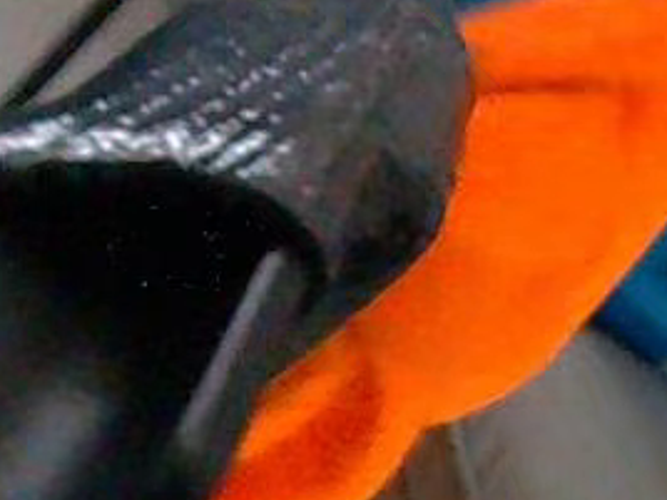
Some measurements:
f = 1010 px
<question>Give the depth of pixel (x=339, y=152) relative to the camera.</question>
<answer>6.2 centimetres</answer>
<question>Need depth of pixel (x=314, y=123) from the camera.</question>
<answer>6.2 centimetres</answer>
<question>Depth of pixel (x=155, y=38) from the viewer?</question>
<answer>6.8 centimetres</answer>
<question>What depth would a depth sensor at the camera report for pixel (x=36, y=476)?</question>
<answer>5.5 centimetres</answer>
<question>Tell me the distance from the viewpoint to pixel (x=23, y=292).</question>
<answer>5.8 centimetres</answer>
